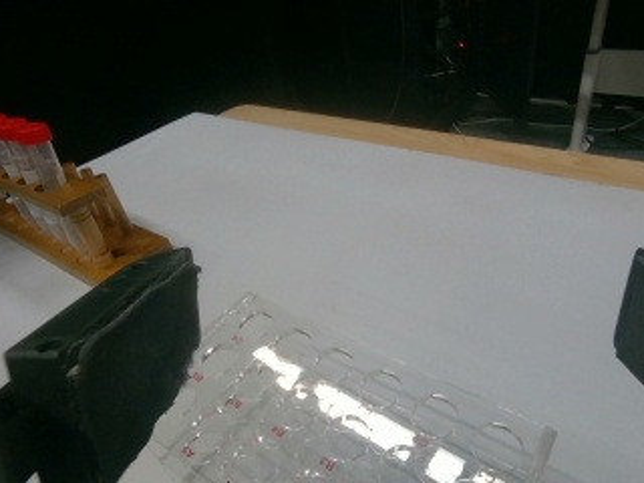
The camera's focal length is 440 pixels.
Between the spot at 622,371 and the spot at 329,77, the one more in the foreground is the spot at 622,371.
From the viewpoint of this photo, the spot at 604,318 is 26.2 cm away.
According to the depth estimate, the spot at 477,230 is 35.6 cm from the camera.
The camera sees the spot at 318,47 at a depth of 159.6 cm.
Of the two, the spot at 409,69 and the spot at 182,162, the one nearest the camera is the spot at 182,162.
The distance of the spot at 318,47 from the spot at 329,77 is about 11.2 cm.
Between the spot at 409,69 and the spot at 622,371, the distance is 148.5 cm.
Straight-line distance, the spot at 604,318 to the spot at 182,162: 49.4 cm.
